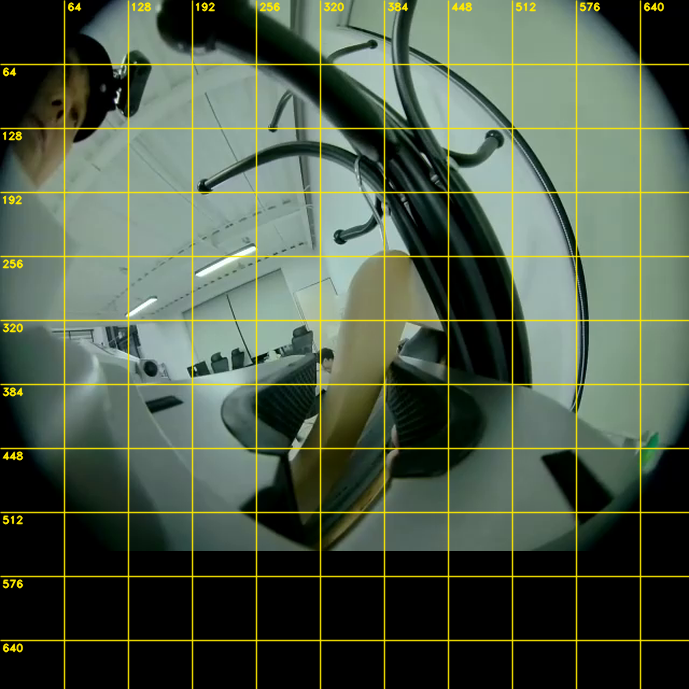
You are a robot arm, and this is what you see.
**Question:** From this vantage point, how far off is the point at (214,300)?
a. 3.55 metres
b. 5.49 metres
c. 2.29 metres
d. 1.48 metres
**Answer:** a

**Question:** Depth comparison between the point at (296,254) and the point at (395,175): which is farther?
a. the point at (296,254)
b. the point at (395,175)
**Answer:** a

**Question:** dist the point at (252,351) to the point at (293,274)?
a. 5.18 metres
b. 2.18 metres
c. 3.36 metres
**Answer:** b

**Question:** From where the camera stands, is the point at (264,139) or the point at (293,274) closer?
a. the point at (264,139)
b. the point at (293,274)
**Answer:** a

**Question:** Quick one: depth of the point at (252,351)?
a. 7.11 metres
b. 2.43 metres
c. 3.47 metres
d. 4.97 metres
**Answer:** c

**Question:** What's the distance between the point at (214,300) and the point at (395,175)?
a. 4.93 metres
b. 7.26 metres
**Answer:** a

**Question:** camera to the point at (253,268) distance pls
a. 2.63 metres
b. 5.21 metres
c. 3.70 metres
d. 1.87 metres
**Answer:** c

